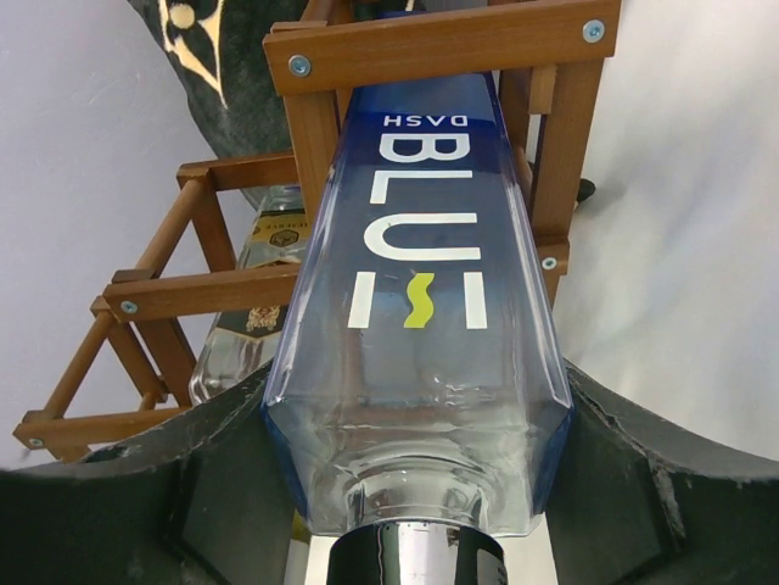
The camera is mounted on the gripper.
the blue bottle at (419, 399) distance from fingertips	0.054 meters.
